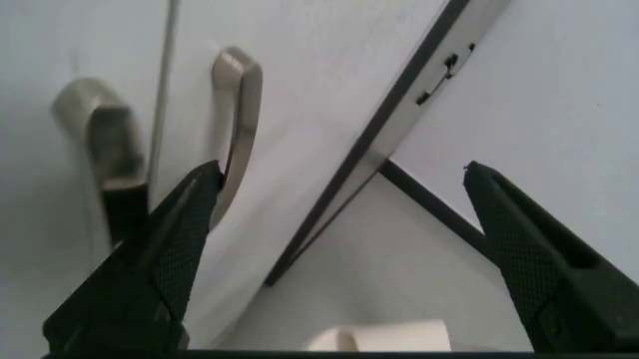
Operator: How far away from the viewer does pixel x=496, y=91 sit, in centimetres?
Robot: 95.9 centimetres
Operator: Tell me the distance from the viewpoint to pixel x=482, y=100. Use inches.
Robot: 38.6 inches
